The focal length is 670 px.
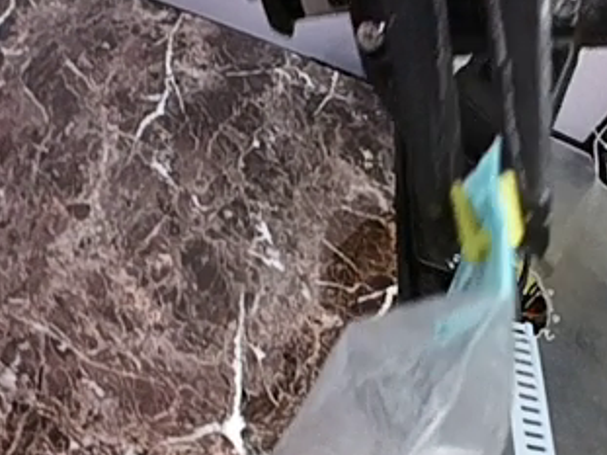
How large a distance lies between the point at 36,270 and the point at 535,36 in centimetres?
37.0

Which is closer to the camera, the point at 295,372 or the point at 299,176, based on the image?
the point at 295,372

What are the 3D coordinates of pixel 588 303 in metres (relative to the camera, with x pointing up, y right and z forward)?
(-0.071, 0.266, 0.587)

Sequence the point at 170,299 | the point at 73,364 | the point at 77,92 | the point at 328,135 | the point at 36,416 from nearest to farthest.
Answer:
the point at 36,416, the point at 73,364, the point at 170,299, the point at 77,92, the point at 328,135

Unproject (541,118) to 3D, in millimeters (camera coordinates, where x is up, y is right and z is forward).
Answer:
(15, 32, 86)

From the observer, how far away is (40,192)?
43.5 centimetres

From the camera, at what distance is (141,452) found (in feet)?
1.14

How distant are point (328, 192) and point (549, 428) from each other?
25.7 cm

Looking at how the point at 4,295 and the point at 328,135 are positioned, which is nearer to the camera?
the point at 4,295

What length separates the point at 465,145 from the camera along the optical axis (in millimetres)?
93

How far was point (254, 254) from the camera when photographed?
47.4cm

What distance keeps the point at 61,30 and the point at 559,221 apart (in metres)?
0.52

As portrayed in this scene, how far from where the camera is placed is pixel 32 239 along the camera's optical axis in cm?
40.8

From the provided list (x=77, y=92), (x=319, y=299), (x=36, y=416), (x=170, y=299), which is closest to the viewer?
(x=36, y=416)

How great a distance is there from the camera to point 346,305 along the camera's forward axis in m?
0.47

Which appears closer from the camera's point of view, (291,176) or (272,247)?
(272,247)

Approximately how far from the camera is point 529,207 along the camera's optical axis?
0.09 meters

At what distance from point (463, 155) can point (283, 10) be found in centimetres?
8.6

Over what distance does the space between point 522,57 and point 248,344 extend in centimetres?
35.4

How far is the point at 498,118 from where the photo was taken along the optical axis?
0.09 m

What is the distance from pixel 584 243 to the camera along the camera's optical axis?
2.140 feet

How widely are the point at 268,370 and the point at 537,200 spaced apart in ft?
1.14

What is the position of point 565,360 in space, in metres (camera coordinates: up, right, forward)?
(-0.111, 0.217, 0.521)
